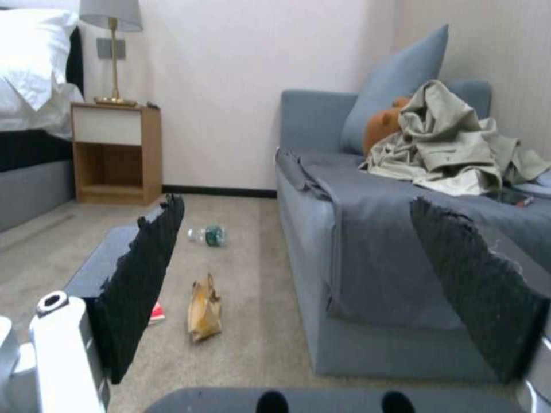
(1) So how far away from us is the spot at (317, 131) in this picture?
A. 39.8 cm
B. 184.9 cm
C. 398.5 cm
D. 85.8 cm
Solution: B. 184.9 cm
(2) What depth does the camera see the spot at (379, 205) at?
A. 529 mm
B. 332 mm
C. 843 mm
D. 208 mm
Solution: A. 529 mm
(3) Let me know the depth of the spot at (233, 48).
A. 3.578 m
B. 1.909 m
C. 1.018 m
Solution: B. 1.909 m
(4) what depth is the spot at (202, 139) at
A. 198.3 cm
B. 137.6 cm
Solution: A. 198.3 cm
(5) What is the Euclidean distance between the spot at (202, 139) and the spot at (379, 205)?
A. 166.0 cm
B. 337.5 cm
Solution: A. 166.0 cm
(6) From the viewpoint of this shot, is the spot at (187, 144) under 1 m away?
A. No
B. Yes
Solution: A. No
